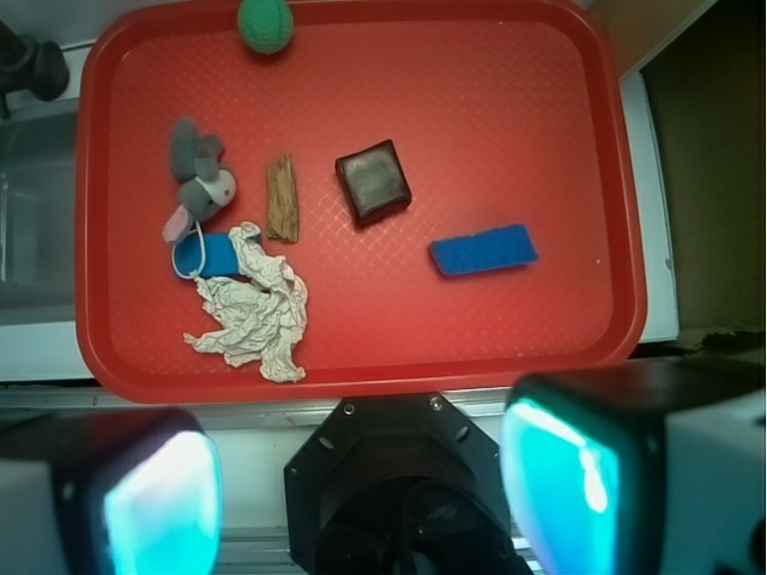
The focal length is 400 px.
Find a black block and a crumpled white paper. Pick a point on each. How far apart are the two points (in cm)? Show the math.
Black block: pixel (372, 183), depth ≈ 28.3 cm
Crumpled white paper: pixel (253, 309), depth ≈ 28.7 cm
Gap across the image ≈ 12.5 cm
Depth gap = 28.7 − 28.3 = 0.4 cm
Distance = √(gap across the image² + depth gap²) = √(12.5² + 0.4²) = 12.5 cm
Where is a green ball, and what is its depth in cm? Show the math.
Position in the image: (265, 23)
Edge pixels: (239, 27), (293, 27)
Span in pixels = 293 − 239 = 54 px
Physical span ≈ 4.0 cm
Depth = focal length × physical span / span in pixels = 400 × 4.0 / 54 = 29.6 cm
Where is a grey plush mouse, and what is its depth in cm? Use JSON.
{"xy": [199, 175], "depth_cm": 27.6}
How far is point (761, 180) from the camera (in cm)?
22.7
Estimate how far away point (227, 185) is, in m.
0.284
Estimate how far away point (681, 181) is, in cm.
29.2
